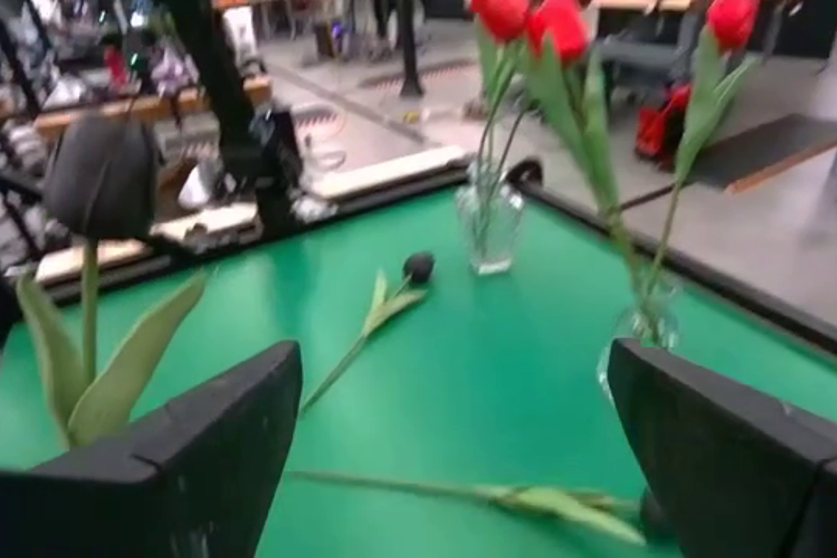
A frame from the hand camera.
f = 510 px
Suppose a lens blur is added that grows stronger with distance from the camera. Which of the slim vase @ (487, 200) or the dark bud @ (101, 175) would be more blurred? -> the slim vase
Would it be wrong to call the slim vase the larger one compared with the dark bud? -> no
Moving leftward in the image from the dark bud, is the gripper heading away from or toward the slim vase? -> away from
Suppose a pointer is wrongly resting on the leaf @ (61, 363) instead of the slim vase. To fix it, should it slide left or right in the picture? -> right
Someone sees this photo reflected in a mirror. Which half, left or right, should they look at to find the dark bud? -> right
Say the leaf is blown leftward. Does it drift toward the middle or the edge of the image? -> the edge
